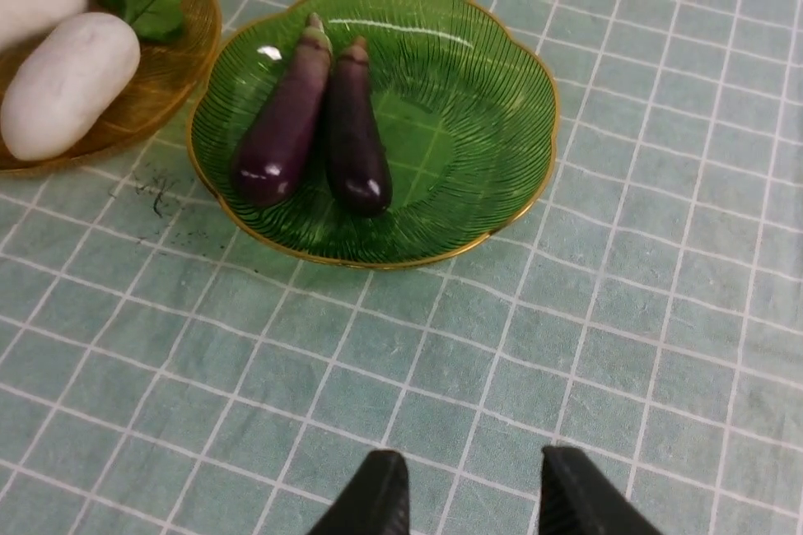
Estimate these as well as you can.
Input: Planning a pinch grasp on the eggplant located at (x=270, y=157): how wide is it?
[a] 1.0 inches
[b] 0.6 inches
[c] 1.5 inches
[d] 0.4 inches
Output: c
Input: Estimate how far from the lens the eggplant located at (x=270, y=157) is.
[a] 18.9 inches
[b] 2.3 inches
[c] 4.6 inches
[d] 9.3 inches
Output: a
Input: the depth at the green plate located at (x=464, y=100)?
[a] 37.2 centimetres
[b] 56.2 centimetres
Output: b
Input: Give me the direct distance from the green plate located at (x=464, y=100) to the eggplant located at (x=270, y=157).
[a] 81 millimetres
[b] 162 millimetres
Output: b
